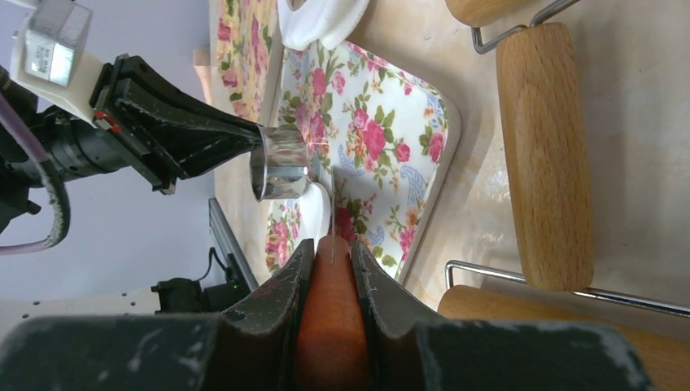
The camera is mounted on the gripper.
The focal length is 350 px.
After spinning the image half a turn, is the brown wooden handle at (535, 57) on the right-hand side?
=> no
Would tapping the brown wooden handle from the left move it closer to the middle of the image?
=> no
